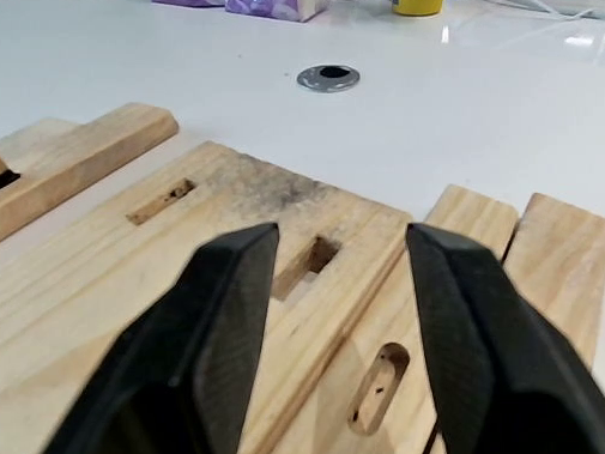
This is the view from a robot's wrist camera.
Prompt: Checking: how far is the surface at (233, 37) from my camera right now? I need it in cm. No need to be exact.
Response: About 44 cm from the camera.

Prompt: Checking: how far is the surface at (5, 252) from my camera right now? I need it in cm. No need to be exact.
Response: Depth: 20 cm.

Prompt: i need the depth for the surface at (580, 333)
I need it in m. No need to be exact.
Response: 0.12 m, roughly.

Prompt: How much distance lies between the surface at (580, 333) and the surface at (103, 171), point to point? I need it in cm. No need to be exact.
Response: I'd say 26 cm.

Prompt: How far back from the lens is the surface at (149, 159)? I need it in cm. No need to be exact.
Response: It's roughly 25 cm from the lens.

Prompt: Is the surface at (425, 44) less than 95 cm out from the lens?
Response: yes

